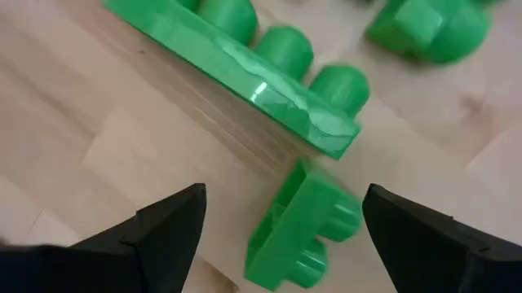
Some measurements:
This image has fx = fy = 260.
(1) If the gripper moves 40 millimeters in the direction it points, is it still short of the long green block located at (261, 68), or not?
Solution: no
(2) How does the arm need to move the fingertips, in the gripper frame, to reach the short green block located at (306, 224)?
Solution: 8 millimeters right, 12 millimeters down and 5 millimeters back in the gripper frame.
(3) Do you need to move left to be aligned with the long green block located at (261, 68)?
Solution: yes
(4) Vertically, in the gripper's view, how far is the long green block located at (261, 68) from the jaws' center line?
Solution: 48 millimeters up in the tool frame.
